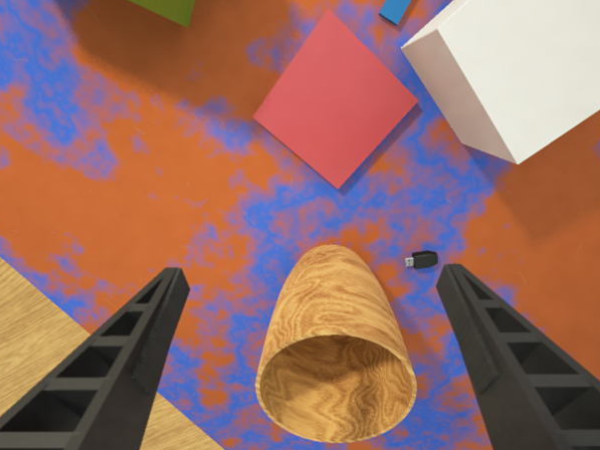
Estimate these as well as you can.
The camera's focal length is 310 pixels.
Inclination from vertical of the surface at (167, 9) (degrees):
0°
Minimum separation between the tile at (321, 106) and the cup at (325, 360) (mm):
48 mm
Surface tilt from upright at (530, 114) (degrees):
90°
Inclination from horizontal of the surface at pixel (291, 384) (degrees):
89°
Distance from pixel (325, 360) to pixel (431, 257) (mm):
121 mm
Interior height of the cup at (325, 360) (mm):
118 mm
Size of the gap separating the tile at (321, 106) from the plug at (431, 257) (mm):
85 mm
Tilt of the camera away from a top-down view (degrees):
23°
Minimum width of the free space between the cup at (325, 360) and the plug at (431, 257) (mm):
31 mm
